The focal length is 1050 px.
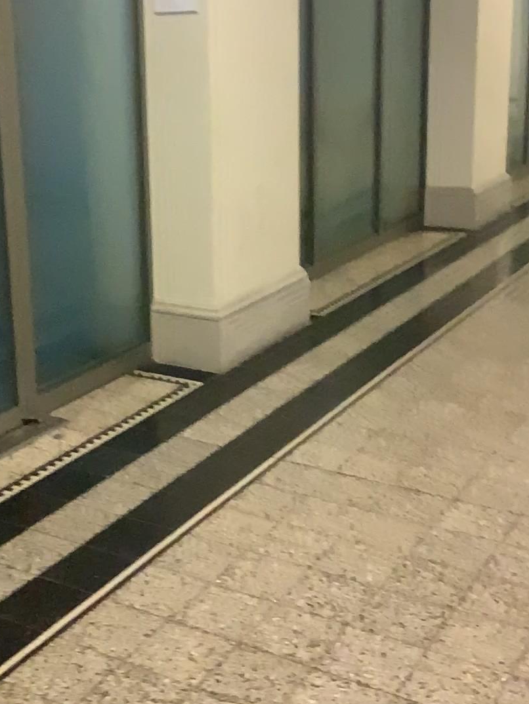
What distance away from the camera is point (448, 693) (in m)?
2.45

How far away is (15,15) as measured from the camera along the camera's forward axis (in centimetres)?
355

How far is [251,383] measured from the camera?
4395 mm

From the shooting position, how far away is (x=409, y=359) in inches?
182

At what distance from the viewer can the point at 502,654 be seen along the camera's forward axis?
102 inches

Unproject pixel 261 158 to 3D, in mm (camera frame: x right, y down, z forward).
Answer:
(-11, -889, 4759)

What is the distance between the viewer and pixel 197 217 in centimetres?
445

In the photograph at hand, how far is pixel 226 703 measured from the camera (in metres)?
2.41

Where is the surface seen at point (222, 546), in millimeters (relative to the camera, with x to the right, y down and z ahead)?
(-124, 555, 3090)

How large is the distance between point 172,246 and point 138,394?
0.67 m

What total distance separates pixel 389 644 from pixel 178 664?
510 millimetres

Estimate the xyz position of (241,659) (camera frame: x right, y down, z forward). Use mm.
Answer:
(-57, 720, 2565)

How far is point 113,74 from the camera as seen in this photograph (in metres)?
4.39

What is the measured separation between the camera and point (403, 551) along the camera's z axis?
306cm
